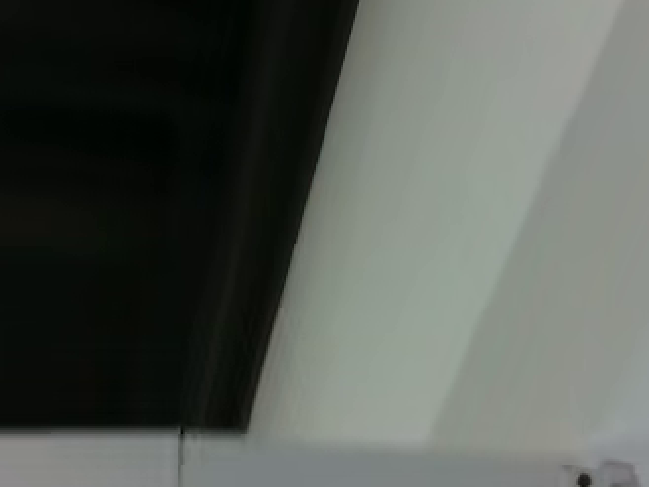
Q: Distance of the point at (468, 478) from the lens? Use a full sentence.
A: The distance between the lens and the point at (468, 478) is 1.12 m.
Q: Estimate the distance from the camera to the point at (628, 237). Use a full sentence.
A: In camera coordinates, the point at (628, 237) has a depth of 1.03 m.
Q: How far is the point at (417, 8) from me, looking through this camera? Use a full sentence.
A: The camera sees the point at (417, 8) at a depth of 1.95 m.
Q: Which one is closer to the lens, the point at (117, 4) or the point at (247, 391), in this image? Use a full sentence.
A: The point at (117, 4) and the point at (247, 391) differ in depth, and the closer of them is the point at (117, 4).
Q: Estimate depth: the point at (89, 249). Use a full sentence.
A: The point at (89, 249) sits 3.51 m from the camera.
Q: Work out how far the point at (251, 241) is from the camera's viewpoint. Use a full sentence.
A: In camera coordinates, the point at (251, 241) has a depth of 3.12 m.
